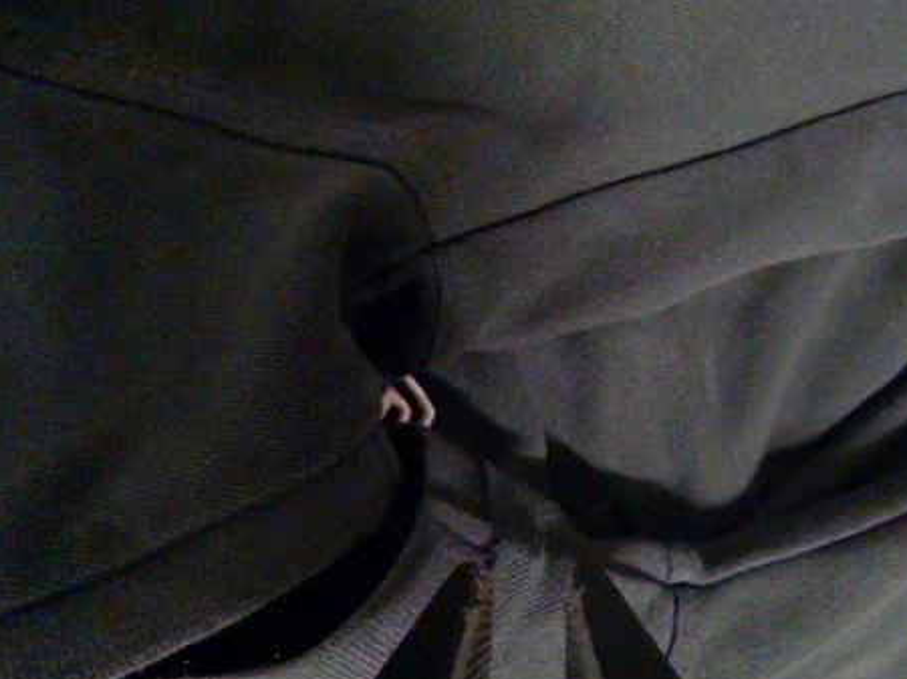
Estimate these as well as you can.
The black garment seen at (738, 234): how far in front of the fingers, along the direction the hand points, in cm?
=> 6.2 cm
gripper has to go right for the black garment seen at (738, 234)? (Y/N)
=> Y
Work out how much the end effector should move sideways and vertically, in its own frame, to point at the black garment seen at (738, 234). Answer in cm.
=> right: 4.6 cm, then up: 3.7 cm
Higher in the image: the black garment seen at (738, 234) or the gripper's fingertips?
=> the black garment seen at (738, 234)
